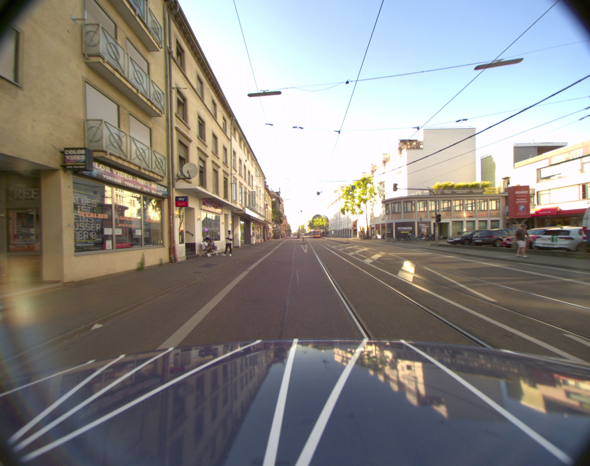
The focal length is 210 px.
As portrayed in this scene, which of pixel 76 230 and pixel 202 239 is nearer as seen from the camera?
pixel 76 230

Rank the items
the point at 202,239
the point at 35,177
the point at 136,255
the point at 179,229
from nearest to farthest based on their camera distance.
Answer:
the point at 35,177
the point at 136,255
the point at 179,229
the point at 202,239

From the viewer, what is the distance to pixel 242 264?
1231cm

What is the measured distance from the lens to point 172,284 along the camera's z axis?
7.08 meters

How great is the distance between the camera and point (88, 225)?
6.72 meters

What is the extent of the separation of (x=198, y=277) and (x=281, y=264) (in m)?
4.40

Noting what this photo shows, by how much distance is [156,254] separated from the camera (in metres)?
9.36

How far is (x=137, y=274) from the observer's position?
8.08m

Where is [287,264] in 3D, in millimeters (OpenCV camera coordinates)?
(-496, 1599, 11267)

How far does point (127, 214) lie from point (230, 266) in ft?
16.9

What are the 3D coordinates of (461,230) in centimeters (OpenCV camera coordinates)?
(1509, -41, 1886)

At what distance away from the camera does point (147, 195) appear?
860 cm

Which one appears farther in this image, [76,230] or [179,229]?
[179,229]

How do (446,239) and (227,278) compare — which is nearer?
(227,278)

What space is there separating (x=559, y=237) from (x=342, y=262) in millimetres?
12513

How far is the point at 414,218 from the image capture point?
3001 cm

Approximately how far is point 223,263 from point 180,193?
4533mm

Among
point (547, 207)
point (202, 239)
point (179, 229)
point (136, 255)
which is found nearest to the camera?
point (136, 255)

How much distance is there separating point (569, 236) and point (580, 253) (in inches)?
137

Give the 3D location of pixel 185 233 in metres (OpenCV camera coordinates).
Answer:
(-6.88, -0.12, 12.91)

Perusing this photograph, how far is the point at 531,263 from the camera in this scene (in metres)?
7.37

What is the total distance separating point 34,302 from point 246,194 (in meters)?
23.2

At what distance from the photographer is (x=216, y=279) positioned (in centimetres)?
811
